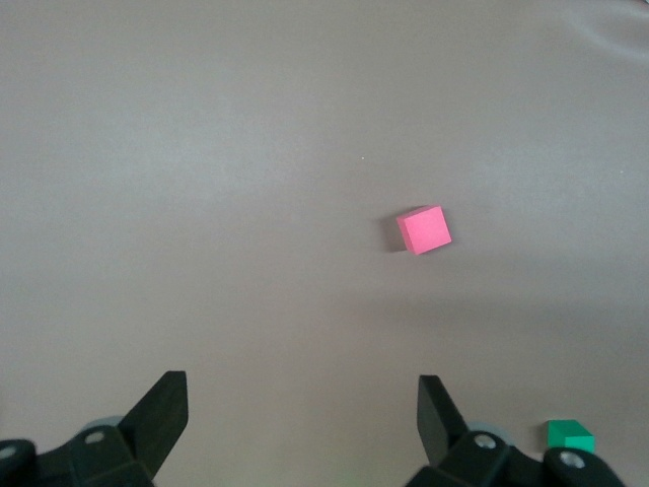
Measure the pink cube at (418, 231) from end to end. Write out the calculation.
Physical size ≈ 6.6 cm
Endpoints: (404, 237), (444, 221)
Size in the image = √((444 - 404)² + (237 - 221)²) = 43 px
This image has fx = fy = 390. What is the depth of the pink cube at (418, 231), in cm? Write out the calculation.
Depth = focal length · physical size / size in the image = 390 · 6.6 / 43 = 59.9 cm
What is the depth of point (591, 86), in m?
0.634
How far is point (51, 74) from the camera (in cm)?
62.2
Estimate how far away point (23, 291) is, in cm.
66.5
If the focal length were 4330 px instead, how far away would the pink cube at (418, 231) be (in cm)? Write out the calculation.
Depth = focal length · physical size / size in the image = 4330 · 6.6 / 43 = 664.6 cm
